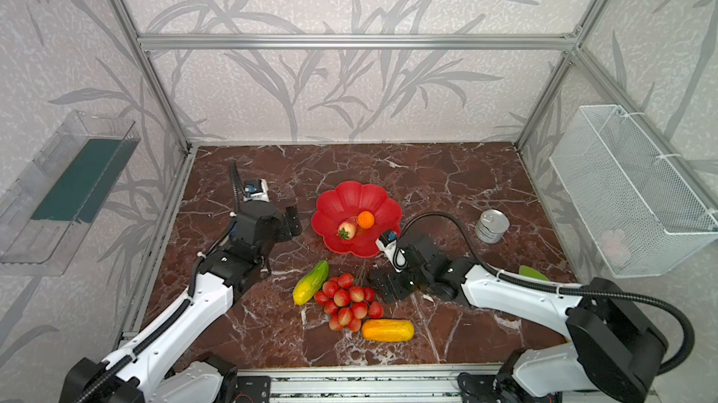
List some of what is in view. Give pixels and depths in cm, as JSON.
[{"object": "red fake grape bunch", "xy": [344, 304], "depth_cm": 83.2}]
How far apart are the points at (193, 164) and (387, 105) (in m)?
0.678
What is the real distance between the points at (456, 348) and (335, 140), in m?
0.754
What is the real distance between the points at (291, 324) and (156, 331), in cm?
44.1
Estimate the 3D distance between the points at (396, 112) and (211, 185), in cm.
65.3
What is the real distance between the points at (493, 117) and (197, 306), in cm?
109.1
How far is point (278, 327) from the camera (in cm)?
84.8
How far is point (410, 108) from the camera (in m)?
1.180
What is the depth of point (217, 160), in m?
1.194
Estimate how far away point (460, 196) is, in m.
1.099
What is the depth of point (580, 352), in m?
0.458
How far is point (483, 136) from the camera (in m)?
1.280
